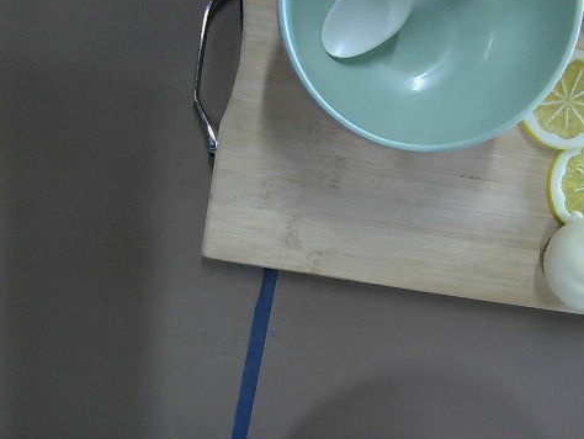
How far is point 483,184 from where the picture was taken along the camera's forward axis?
1.120 ft

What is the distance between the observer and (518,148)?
0.34 meters

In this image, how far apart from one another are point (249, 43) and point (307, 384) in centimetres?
20.8

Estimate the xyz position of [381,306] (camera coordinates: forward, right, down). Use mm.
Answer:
(354, 55, 54)

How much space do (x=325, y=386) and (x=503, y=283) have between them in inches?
5.00

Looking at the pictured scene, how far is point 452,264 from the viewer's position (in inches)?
13.68

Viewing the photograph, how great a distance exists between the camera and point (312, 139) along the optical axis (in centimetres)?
33.0

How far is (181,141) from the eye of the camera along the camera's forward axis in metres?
0.33

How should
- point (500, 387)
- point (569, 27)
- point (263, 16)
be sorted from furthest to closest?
point (500, 387) → point (263, 16) → point (569, 27)

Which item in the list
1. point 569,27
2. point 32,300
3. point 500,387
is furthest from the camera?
point 500,387

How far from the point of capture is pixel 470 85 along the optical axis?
295 mm

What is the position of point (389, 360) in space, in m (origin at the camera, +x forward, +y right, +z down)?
(0.360, 0.061, 0.088)

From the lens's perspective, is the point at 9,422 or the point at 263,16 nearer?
the point at 263,16

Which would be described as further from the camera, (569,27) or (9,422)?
(9,422)

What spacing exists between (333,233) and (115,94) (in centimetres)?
15.1

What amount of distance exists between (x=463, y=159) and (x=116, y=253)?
214mm

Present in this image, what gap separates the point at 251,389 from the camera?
35.6cm

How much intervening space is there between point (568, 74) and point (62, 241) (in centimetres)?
31.5

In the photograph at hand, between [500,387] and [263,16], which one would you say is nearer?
[263,16]

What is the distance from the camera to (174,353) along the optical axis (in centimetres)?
35.0

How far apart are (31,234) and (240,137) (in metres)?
0.14

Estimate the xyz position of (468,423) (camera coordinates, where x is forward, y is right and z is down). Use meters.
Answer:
(0.369, 0.113, 0.131)

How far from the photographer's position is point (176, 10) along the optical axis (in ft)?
1.06
